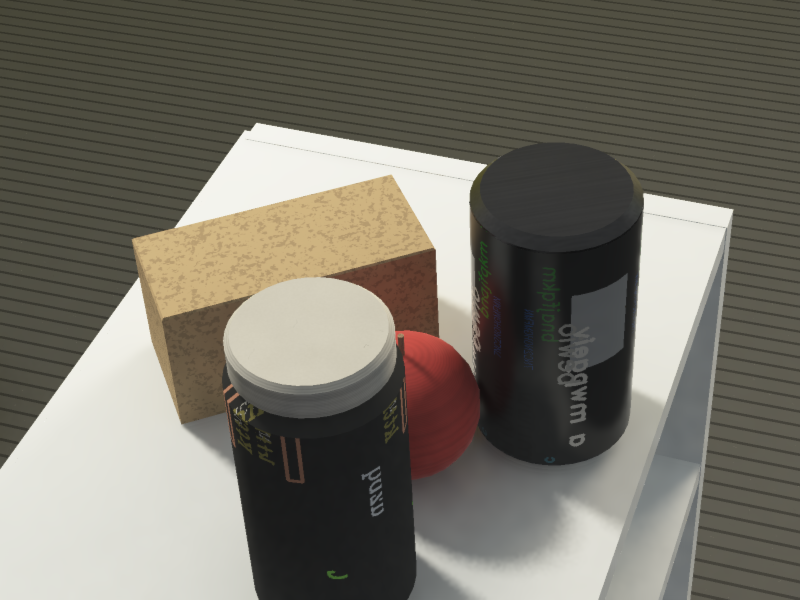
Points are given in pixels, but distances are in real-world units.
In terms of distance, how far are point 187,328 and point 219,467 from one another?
61 millimetres

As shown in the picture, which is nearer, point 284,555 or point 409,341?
point 284,555

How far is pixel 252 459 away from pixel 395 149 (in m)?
0.321

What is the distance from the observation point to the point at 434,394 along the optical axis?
25.82 inches

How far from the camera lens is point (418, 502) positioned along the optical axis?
681 mm

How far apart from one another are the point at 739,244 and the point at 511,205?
1.947 m

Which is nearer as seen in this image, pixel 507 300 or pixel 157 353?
pixel 507 300

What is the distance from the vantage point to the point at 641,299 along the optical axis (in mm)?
767

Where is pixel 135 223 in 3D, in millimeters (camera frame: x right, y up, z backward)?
(-413, 119, -2620)

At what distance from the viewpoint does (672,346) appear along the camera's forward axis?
743 millimetres

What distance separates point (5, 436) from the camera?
228.3cm

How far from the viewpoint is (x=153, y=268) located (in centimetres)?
70.4

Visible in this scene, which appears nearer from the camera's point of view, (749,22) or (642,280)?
(642,280)

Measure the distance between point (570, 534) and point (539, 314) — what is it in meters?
0.094

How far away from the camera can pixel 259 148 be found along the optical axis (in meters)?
0.868

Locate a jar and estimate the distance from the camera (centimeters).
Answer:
(321, 442), 55.6 centimeters

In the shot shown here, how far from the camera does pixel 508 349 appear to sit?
2.143ft

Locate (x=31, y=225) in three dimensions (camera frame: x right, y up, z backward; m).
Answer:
(-0.577, 0.117, -2.628)

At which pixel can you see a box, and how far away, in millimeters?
(267, 254), 707 millimeters
